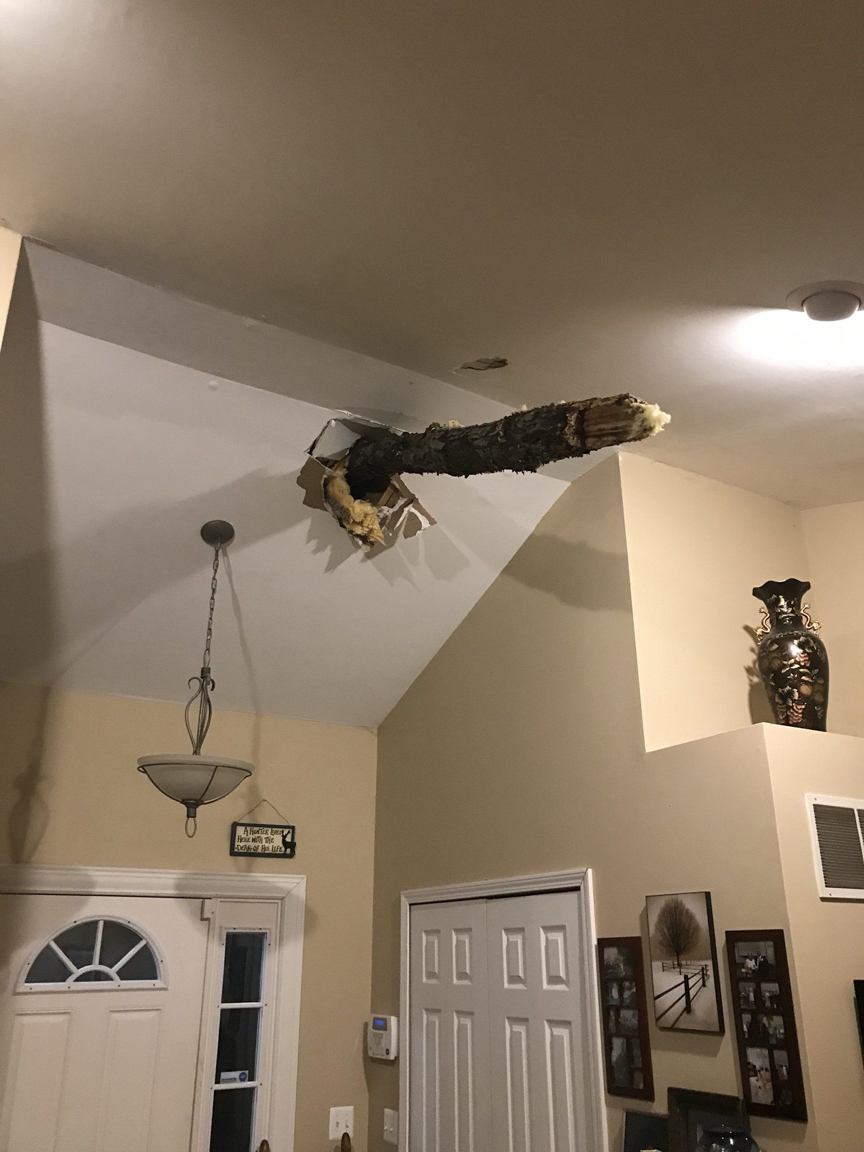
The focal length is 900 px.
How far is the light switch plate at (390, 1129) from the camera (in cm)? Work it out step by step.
Edge pixels: (391, 1108), (390, 1143)
Real size ≈ 14.6 cm
Size in pixels = √((391 − 390)² + (1143 − 1108)²) = 35 px
Distance from the camera = focal length × real size ÷ size in pixels = 900 × 14.6 ÷ 35 = 375.4 cm
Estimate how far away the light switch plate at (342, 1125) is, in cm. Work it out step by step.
Edge pixels: (339, 1106), (339, 1140)
Real size ≈ 14.9 cm
Size in pixels = 1140 − 1106 = 34 px
Distance from the camera = focal length × real size ÷ size in pixels = 900 × 14.9 ÷ 34 = 394.4 cm
